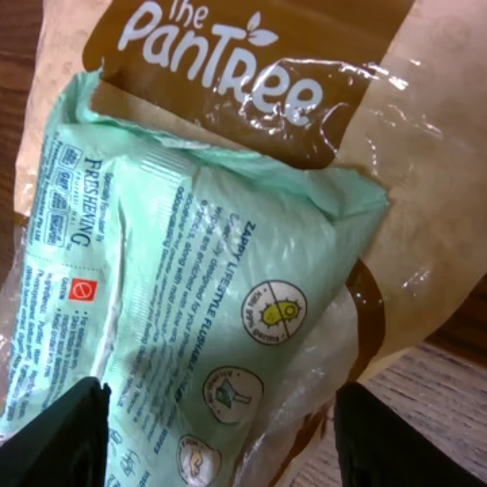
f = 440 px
To center the packet at (198, 242) on the tool axis, the gripper moves 0.6 centimetres left and 3.5 centimetres up.
Along where the gripper points, the separation between its tips and the packet at (198, 242) is 0.6 centimetres.
